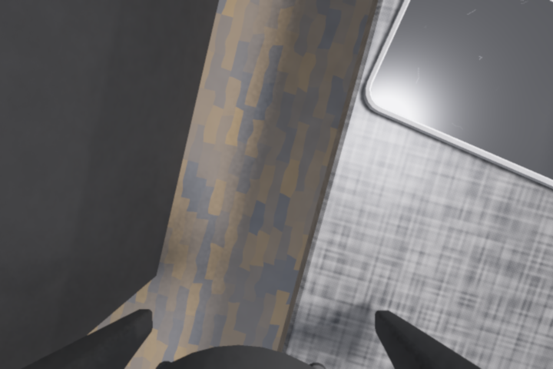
Given the phone located at (498, 84) and the point at (405, 127), the closer one to the gripper is the point at (405, 127).
The camera is separated from the point at (14, 360) by 38.7 cm.
The side of the gripper that the point at (14, 360) is on is the left.
In the left-right direction, the point at (391, 22) is displaced from the claw by 6.0 cm right.
The vertical component of the point at (14, 360)'s offset from the gripper axis, in the wrist image, is 15.3 cm down.
